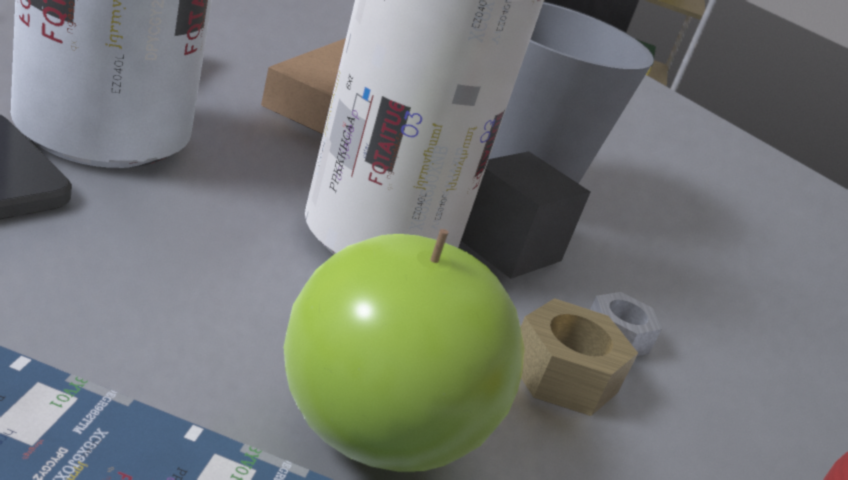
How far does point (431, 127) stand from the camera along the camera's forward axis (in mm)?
326

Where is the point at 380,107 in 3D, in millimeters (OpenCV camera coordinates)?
(-16, -49, 326)

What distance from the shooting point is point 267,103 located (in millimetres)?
469

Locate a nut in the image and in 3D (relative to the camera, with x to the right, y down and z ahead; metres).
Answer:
(569, 368), at (0.052, 0.046, 0.316)

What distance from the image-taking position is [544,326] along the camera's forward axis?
32.9cm

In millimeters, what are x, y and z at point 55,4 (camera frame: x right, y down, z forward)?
(-140, -89, 337)

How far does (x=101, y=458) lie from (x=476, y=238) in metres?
0.209

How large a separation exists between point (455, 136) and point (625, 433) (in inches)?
4.93

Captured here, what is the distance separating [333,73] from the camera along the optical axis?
1.561 ft

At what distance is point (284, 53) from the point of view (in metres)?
0.545

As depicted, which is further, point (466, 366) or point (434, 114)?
point (434, 114)

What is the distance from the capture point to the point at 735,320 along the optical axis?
16.36 inches

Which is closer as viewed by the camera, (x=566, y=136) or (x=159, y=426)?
(x=159, y=426)

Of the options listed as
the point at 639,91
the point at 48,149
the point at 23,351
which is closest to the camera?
the point at 23,351

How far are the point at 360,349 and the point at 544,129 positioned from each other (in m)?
0.214

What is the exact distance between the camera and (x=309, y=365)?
0.246 m

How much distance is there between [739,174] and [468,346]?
40.1 centimetres

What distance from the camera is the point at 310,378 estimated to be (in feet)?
0.810
